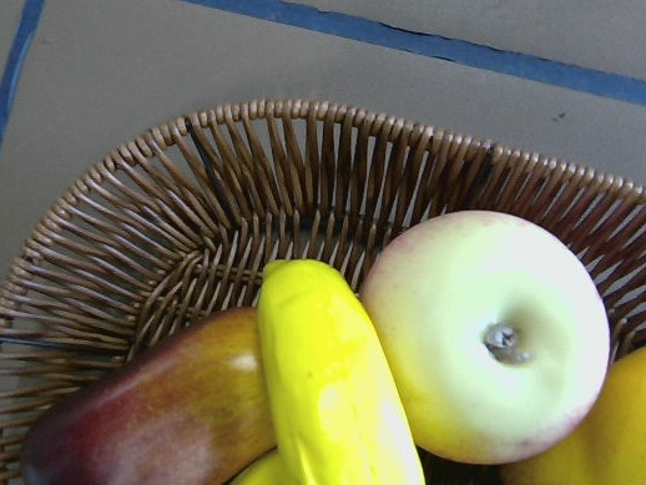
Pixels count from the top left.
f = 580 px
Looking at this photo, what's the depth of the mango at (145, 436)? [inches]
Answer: approximately 7.3 in
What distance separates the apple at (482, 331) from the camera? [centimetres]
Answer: approximately 16.4 cm
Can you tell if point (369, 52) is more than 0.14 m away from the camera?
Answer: yes
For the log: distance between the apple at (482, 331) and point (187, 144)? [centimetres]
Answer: approximately 12.4 cm
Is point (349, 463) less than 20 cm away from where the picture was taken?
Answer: yes
